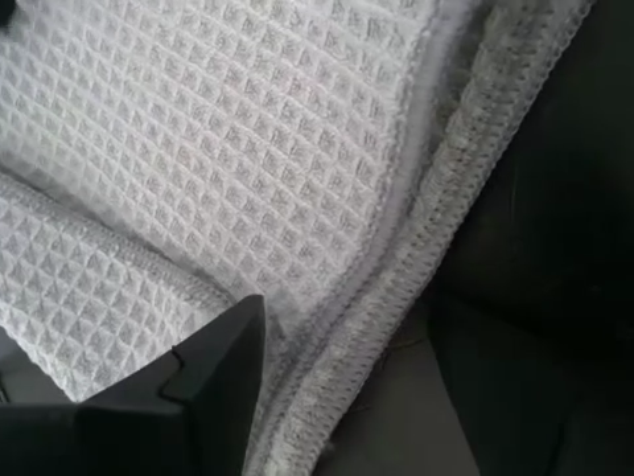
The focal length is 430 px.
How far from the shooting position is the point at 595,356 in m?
0.090

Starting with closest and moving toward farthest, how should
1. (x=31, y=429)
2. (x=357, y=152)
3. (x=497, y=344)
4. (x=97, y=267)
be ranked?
(x=31, y=429), (x=497, y=344), (x=357, y=152), (x=97, y=267)

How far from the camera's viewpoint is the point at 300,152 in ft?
0.349

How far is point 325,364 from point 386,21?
79 millimetres

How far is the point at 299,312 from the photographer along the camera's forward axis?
109 mm

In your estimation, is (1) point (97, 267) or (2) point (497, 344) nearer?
(2) point (497, 344)

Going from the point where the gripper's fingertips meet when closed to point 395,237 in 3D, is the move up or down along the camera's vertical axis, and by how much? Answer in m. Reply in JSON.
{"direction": "up", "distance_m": 0.020}

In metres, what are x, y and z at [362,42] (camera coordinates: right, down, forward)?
(0.010, -0.044, 0.096)

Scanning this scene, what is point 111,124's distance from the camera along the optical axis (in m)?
0.132

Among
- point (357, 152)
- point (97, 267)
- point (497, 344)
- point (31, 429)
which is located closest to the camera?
point (31, 429)

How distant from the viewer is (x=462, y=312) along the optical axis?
0.093 m

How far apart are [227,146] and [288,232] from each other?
0.095 feet

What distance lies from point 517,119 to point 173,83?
90mm

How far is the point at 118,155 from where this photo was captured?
132 millimetres

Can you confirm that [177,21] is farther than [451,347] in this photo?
Yes

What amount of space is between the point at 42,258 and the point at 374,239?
10.5 centimetres

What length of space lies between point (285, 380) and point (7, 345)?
15.5cm

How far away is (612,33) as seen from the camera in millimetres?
81

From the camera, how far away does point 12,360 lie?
18.9cm

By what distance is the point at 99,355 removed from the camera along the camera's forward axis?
12.6 centimetres

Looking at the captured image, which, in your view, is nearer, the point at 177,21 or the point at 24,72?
the point at 177,21

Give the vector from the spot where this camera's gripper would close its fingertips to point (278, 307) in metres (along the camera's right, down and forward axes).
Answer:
(-0.019, -0.002, 0.002)

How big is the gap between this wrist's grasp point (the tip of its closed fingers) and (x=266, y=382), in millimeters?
29

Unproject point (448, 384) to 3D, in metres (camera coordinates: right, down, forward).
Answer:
(0.030, 0.033, 0.097)

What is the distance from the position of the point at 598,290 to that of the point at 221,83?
0.102 m

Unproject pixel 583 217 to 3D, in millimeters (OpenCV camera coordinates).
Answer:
(54, -4, 87)

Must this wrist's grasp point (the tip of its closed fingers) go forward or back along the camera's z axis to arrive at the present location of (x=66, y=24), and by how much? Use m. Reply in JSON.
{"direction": "forward", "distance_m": 0.026}
